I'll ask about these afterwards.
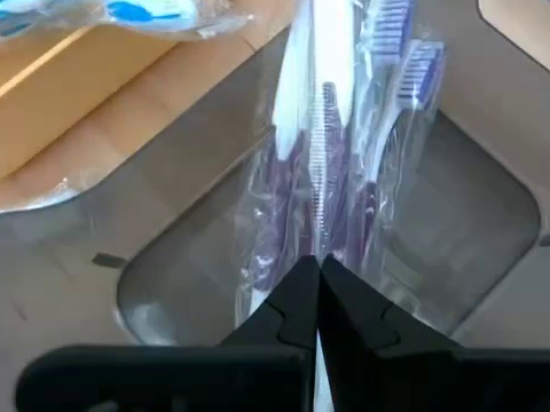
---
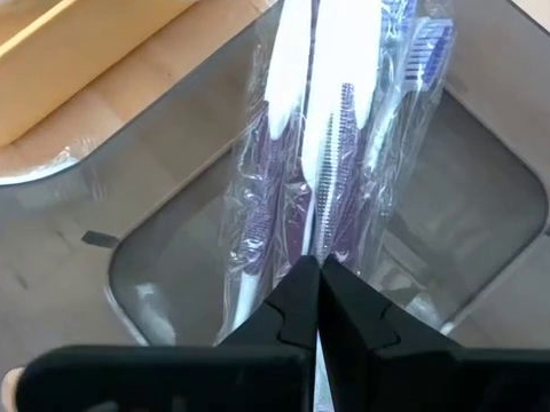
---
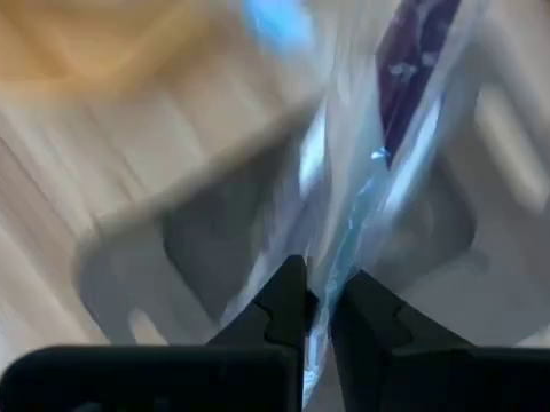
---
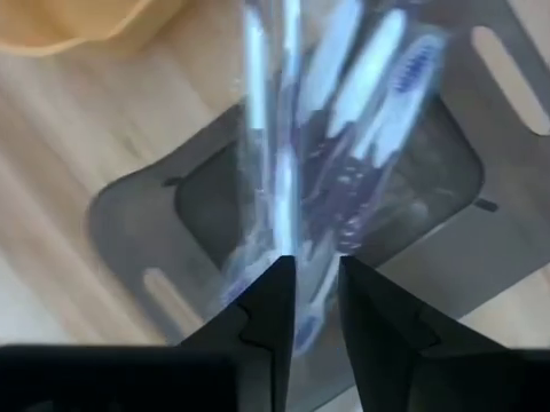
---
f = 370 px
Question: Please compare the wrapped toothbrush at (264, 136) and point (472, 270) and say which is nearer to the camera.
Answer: the wrapped toothbrush at (264, 136)

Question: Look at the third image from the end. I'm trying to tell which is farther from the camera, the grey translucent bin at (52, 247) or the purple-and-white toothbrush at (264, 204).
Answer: the grey translucent bin

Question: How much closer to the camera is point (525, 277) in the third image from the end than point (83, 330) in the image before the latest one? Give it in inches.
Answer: 3.4 inches

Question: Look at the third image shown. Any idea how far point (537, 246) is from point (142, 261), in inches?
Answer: 10.0 inches

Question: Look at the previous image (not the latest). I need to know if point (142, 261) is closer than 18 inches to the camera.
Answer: yep

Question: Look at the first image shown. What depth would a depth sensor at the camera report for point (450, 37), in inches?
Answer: 7.4 inches

